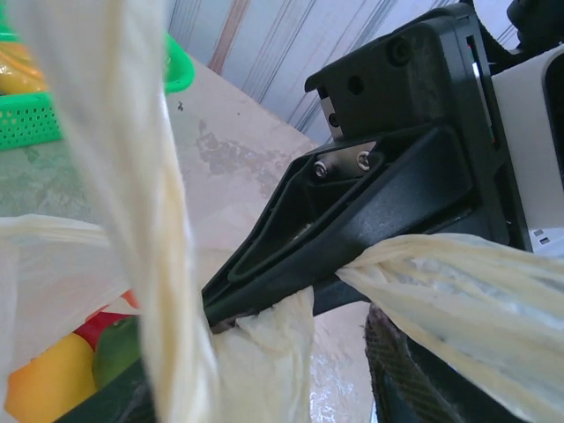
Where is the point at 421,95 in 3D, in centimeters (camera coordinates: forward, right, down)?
(9.4, 3.9, -3.1)

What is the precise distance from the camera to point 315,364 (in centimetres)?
39.6

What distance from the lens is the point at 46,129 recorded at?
1.235 ft

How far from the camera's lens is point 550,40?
0.132 m

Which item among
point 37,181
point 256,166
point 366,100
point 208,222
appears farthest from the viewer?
point 256,166

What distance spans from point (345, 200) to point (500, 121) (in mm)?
54

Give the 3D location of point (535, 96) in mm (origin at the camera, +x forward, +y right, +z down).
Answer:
(90, 68, -30)

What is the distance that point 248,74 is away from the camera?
2.340ft

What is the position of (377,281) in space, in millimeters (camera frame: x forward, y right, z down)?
(87, 25, 18)

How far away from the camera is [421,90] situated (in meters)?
0.093

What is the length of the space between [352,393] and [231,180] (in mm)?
323

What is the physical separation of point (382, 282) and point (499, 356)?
2.8 cm

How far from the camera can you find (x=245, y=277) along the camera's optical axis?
0.307 ft

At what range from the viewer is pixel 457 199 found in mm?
96

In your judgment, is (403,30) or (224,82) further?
(224,82)

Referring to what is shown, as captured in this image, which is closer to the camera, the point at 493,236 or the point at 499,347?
the point at 499,347

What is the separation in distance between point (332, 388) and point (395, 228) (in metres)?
0.363

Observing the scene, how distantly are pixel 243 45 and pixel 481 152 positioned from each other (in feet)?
2.217

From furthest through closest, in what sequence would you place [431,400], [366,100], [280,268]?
1. [366,100]
2. [280,268]
3. [431,400]

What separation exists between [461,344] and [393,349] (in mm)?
14

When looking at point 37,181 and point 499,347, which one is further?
point 37,181

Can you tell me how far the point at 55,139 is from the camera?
40.5cm

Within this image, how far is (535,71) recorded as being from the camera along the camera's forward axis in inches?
3.47
